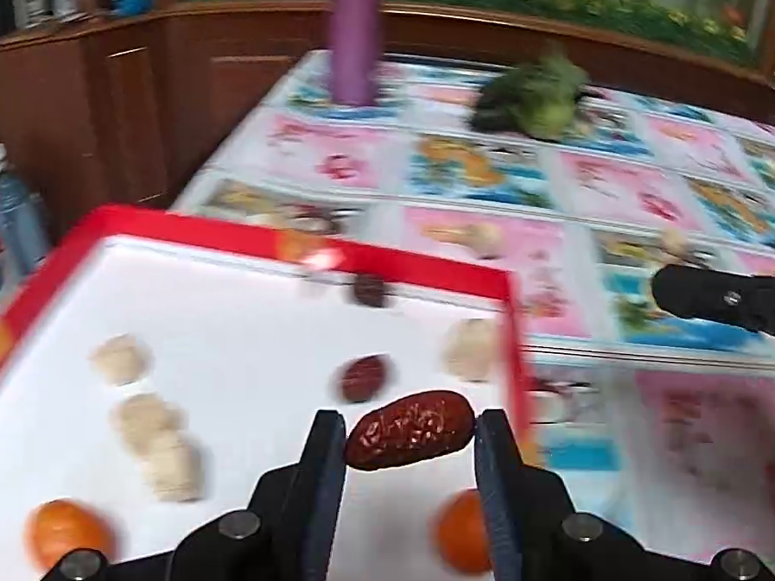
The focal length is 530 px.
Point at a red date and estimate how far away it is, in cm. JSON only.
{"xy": [419, 427], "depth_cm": 12.0}
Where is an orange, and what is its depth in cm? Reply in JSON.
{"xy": [64, 525], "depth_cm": 14.5}
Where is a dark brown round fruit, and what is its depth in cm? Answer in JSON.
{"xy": [361, 377], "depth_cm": 24.0}
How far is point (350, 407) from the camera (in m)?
0.24
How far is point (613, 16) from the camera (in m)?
1.26
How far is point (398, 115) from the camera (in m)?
0.55
